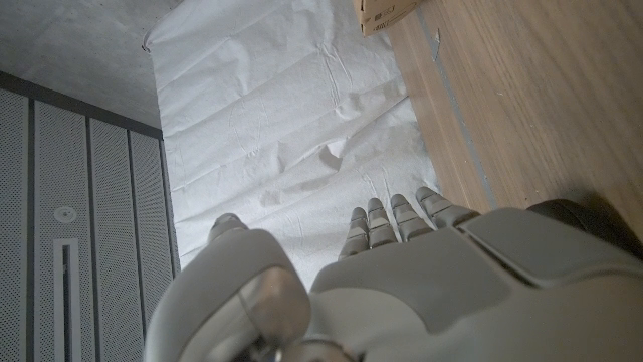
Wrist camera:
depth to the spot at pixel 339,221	0.63 metres.
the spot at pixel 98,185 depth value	1.18 metres.
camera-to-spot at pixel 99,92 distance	1.18 metres.
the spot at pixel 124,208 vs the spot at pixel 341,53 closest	The spot at pixel 341,53.
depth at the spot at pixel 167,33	0.93 metres.
